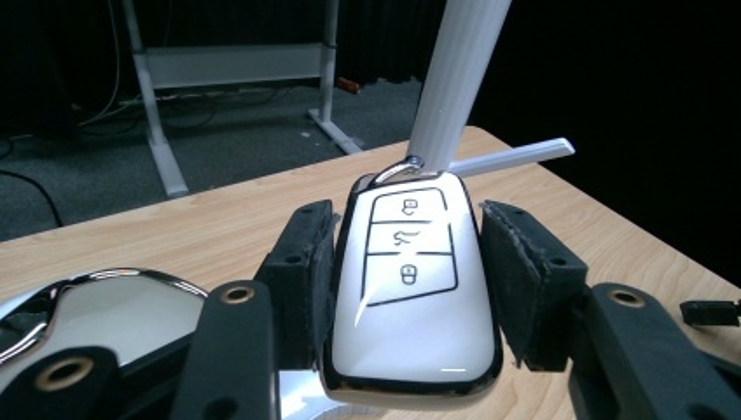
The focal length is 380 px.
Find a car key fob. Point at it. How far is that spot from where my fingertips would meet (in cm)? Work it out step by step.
Where the fingertips would meet: at (403, 235), depth: about 11.4 cm
Car key fob: at (413, 354), depth: about 8.0 cm
Forward = object depth - fingertip depth = 8.0 - 11.4 = -3.4 cm
Right of the fingertips: about -0.1 cm
Down from the fingertips: about 2.3 cm
Straight-line distance = sqrt(forward^2 + right^2 + down^2) = sqrt((-3.4)^2 + (-0.1)^2 + 2.3^2) = 4.1 cm
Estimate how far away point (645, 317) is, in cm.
6.1
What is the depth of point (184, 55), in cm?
138.0
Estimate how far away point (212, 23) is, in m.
1.603
